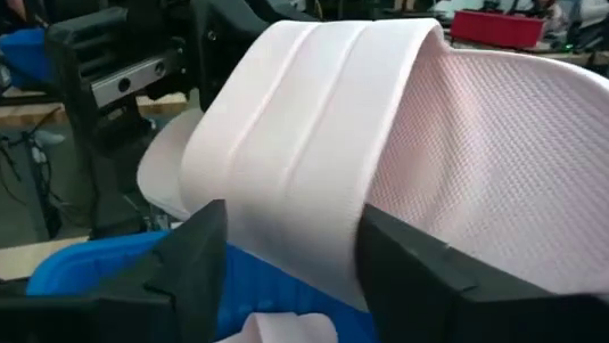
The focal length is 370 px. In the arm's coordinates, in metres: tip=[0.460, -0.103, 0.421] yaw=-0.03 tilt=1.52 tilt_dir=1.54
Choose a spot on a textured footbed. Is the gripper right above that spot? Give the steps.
Textured footbed: at (515, 144)
Going straight down, the gripper lands at: (296, 215)
Error right in the image ≈ 0.070 m
Error up in the image ≈ 0.018 m
Image right, in the arm's axes = (cos(yaw), sin(yaw)) = (cos(-0.03), sin(-0.03)) = (1.000, -0.030)
Image up, in the arm's axes = (-sin(yaw), cos(yaw)) = (0.030, 1.000)
Move = error right * image right + error up * image up = 0.070 * (1.000, -0.030) + 0.018 * (0.030, 1.000) = (0.071, 0.016) m
New position = tip + move = (0.460, -0.103) + (0.071, 0.016) = (0.531, -0.087) m
Length of the move = sqrt(0.071^2 + 0.016^2) = 0.073 m
Lined up (within 0.02 m)? 0.073 >= 0.02, so no
